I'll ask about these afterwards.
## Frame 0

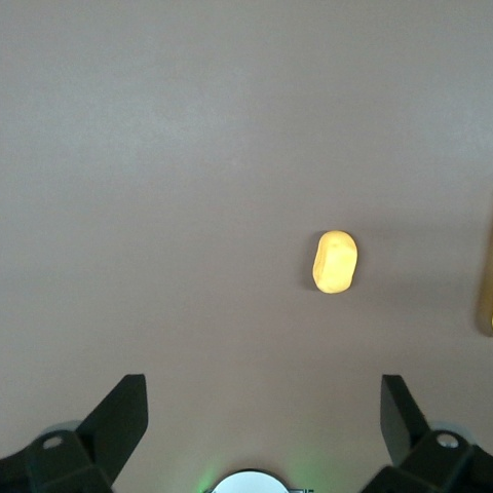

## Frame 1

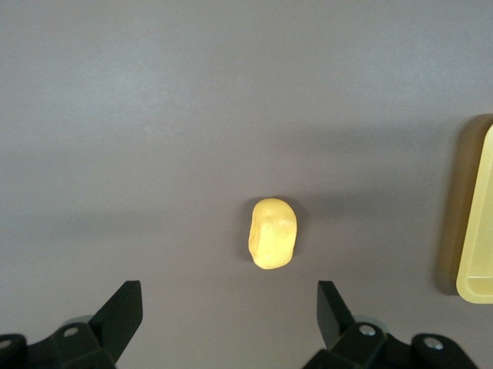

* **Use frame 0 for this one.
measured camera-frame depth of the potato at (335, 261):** 56.2 cm
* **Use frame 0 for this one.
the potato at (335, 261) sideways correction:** 7.4 cm to the right
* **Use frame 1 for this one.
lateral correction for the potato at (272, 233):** right
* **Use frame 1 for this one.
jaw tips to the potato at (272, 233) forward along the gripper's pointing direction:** 18.9 cm
